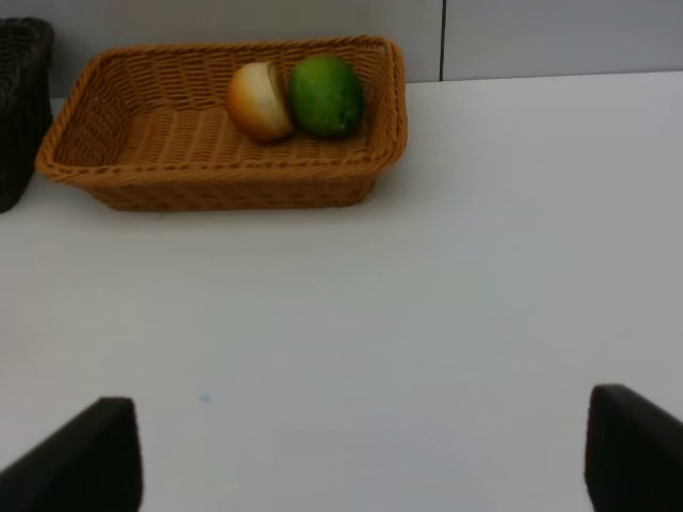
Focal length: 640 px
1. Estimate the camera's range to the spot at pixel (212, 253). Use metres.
About 0.52 metres.
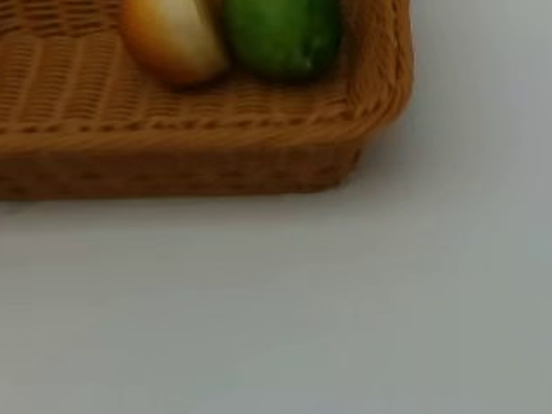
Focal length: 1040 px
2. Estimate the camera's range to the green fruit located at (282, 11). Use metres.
About 0.53 metres.
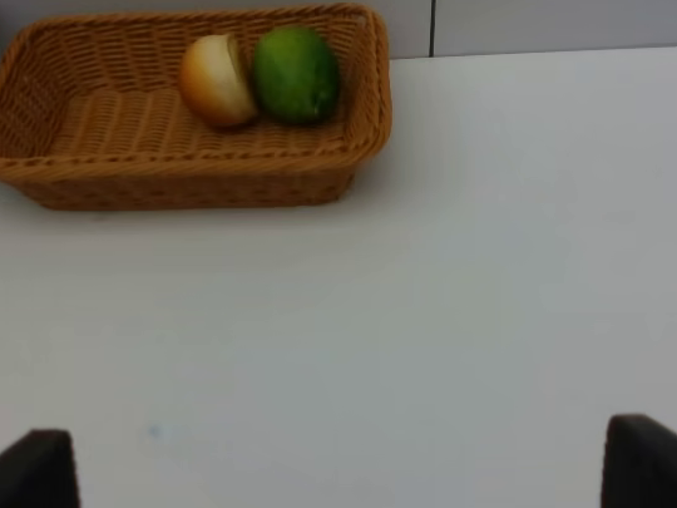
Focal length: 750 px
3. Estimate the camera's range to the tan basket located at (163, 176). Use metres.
About 0.46 metres.
